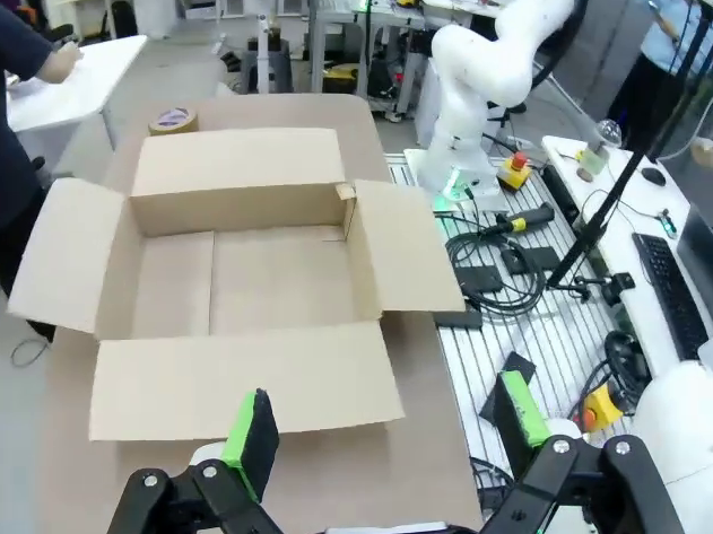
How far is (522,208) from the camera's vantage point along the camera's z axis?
101.7cm

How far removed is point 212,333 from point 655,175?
1392 millimetres

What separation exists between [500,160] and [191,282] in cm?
88.0

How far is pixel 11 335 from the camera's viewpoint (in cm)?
132.9

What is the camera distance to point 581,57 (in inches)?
118.14

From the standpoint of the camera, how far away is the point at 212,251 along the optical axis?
64.0 centimetres

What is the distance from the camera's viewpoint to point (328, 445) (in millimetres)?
482

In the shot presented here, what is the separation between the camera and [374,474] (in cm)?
46.4

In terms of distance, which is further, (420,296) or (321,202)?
(321,202)

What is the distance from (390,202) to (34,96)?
48.31 inches

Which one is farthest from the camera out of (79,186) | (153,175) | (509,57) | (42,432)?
(509,57)

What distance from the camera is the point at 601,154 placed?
946 millimetres

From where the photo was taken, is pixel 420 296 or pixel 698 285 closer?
pixel 420 296

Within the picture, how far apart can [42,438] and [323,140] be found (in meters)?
0.651

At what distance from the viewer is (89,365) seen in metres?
0.493

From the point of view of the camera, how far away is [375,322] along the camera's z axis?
0.482m

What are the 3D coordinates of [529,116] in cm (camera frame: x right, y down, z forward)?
(133.5, -116.3, 282.4)

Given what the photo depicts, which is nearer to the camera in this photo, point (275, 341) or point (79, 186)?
point (275, 341)

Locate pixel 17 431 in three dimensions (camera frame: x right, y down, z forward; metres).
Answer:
(-1.325, 0.640, 1.097)

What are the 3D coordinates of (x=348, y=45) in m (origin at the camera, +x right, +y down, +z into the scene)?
(-0.054, -1.580, 2.627)

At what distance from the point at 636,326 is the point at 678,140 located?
1.948 m

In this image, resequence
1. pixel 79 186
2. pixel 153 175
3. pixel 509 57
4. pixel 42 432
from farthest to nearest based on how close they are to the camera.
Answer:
1. pixel 509 57
2. pixel 153 175
3. pixel 79 186
4. pixel 42 432

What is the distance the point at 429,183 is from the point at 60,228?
0.804 m
